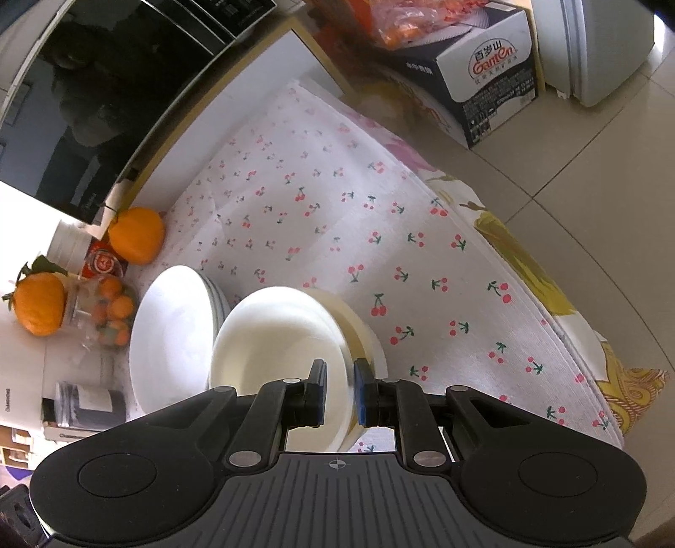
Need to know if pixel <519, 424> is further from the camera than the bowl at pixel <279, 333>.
No

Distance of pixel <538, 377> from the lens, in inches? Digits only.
6.2

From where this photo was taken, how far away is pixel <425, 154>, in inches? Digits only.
24.4

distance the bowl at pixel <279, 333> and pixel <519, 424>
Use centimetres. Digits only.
14.4

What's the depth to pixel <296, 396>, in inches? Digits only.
3.6

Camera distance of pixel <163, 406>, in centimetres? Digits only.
29.3

